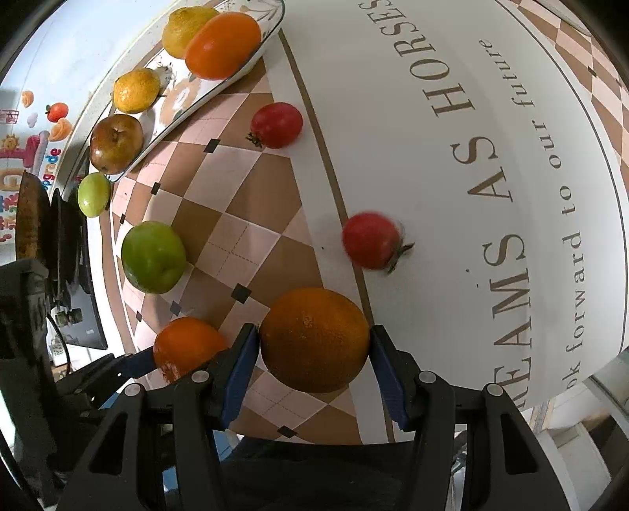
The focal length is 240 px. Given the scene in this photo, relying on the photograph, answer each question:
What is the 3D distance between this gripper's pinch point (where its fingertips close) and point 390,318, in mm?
45

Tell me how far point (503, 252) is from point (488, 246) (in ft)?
0.04

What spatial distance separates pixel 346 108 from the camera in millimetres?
129

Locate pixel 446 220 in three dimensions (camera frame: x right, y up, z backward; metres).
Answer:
(0.073, 0.026, -0.118)

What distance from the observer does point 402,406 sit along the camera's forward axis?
2.63 inches

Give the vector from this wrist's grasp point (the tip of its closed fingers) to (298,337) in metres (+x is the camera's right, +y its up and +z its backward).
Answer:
(-0.008, 0.006, 0.026)

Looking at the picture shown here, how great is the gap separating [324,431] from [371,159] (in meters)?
0.19

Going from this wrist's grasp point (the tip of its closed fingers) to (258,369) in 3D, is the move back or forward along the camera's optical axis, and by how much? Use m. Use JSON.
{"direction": "forward", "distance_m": 0.042}

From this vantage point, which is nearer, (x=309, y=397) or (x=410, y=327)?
(x=410, y=327)

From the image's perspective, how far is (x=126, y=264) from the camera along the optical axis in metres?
0.14

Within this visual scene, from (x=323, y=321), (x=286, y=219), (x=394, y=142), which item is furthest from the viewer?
(x=286, y=219)

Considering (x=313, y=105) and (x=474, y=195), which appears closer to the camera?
(x=474, y=195)

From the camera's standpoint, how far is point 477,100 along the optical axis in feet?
0.32

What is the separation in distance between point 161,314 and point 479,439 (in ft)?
0.85

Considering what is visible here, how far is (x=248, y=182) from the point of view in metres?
0.16

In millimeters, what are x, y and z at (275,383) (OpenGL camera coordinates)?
(-28, -87, -166)

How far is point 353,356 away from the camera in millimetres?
100

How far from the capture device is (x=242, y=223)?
6.38 inches

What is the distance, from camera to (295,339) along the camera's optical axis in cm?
10.3

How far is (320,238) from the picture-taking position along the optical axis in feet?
0.47

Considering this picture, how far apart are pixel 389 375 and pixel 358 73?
0.577 ft

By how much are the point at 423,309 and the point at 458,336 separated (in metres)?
0.03

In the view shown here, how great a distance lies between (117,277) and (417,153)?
346mm

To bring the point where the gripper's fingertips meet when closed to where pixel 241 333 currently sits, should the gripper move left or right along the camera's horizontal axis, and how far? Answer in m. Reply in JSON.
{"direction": "left", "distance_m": 0.034}

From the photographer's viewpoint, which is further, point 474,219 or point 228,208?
point 228,208

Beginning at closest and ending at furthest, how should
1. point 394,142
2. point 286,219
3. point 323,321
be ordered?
point 323,321
point 394,142
point 286,219

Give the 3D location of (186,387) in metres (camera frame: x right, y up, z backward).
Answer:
(-0.044, -0.041, -0.068)
